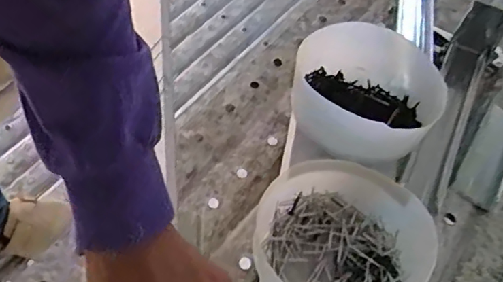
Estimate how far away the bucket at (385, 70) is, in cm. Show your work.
Edges: (291, 91), (447, 91)
Actual size ≈ 17.5 cm
Apparent size = 447 − 291 = 156 px
Focal length ≈ 520 px
Depth = focal length × actual size / apparent size = 520 × 17.5 / 156 = 58.3 cm
